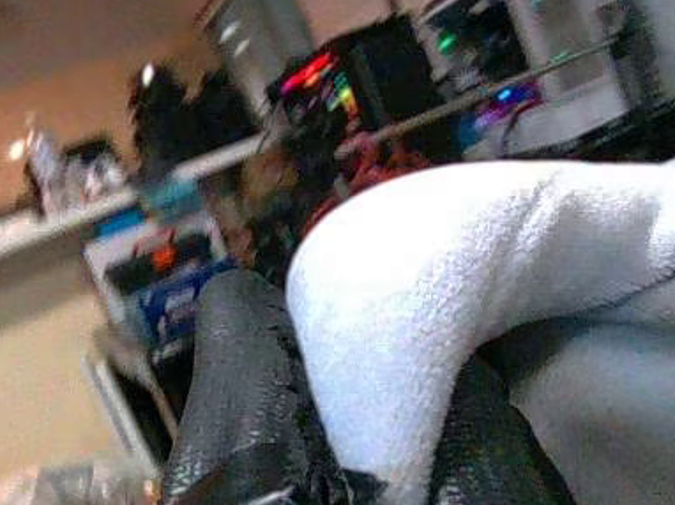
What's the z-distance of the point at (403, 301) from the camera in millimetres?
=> 61
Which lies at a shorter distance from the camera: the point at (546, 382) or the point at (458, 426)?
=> point at (458, 426)
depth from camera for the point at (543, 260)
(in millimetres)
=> 73
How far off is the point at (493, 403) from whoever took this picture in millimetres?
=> 67
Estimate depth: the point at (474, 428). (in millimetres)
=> 63
